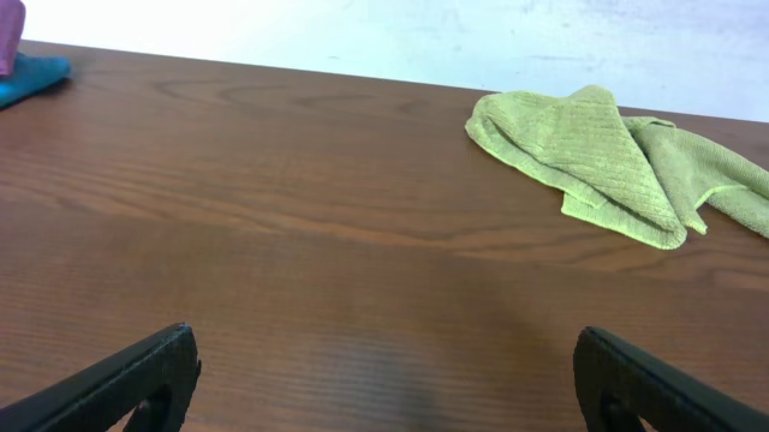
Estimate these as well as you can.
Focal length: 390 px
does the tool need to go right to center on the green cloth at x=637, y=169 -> yep
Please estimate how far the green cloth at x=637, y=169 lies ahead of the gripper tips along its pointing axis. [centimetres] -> roughly 27.9 centimetres
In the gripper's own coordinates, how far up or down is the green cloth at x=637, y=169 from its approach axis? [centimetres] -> 4.2 centimetres down
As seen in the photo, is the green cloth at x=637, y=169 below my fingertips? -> nope
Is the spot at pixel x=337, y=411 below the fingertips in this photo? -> yep
